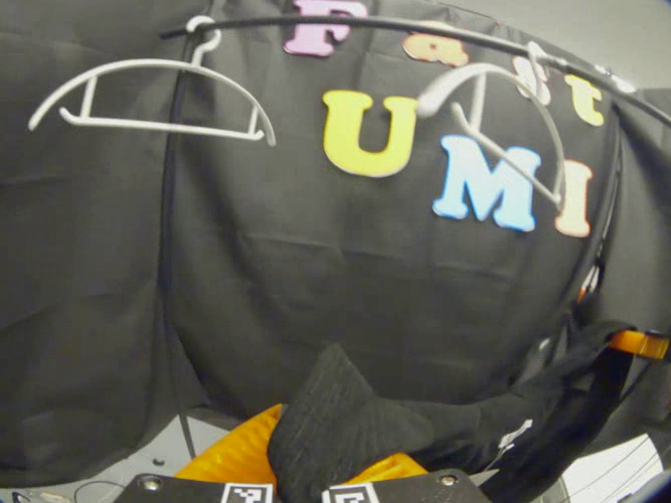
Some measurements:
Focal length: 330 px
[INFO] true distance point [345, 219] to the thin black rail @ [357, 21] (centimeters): 75.9
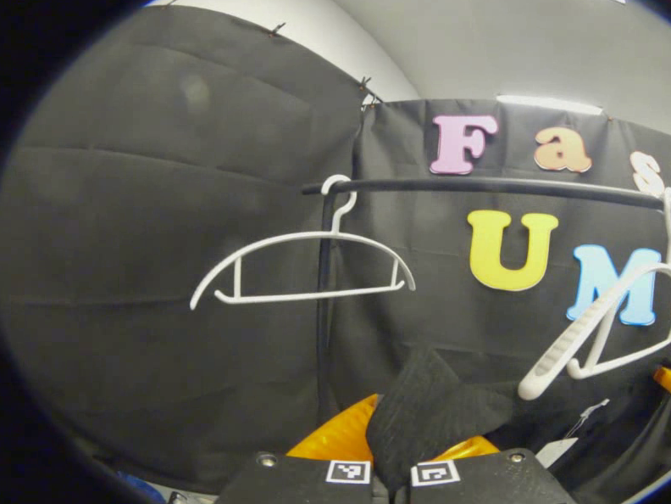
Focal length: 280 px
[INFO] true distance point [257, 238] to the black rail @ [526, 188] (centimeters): 79.2
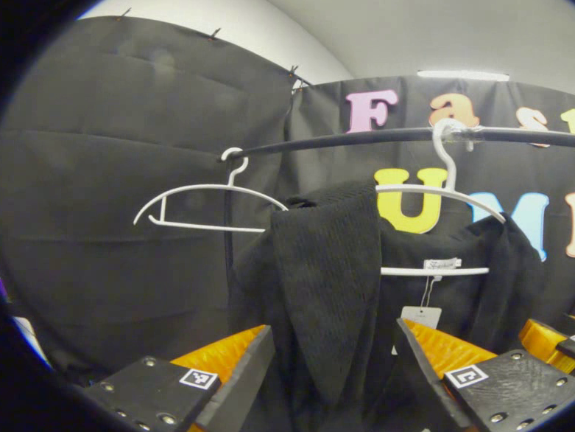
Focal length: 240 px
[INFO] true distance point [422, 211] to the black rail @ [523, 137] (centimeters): 78.8
